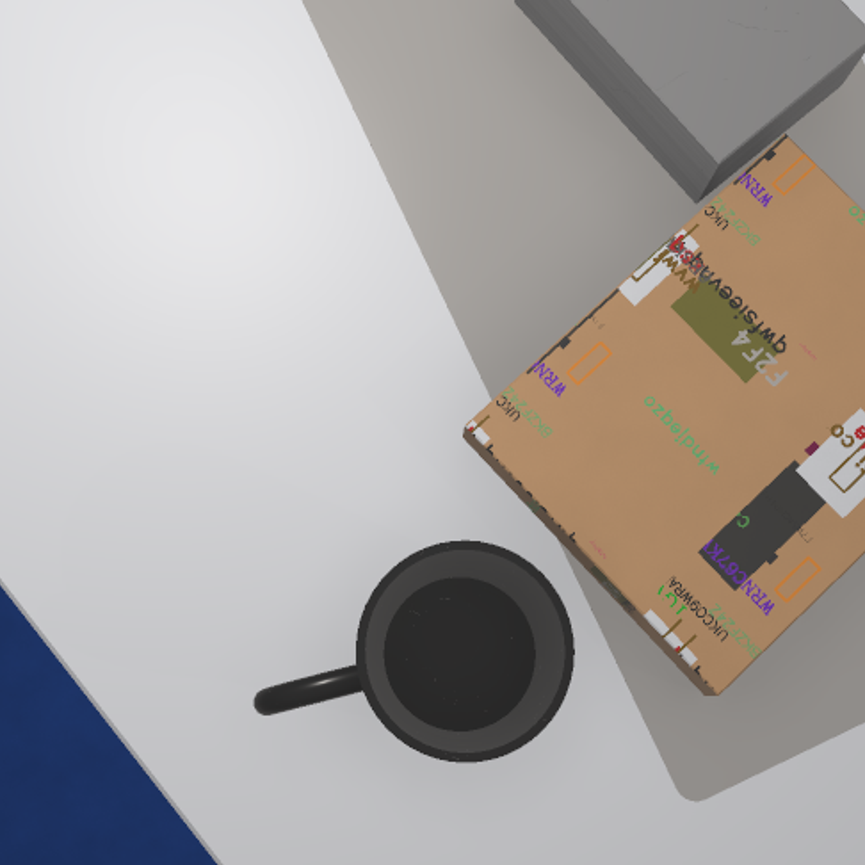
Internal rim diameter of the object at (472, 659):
71 mm
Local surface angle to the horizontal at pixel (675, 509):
0°
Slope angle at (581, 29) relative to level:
90°
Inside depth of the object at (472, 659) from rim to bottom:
76 mm
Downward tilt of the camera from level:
81°
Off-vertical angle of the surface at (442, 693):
90°
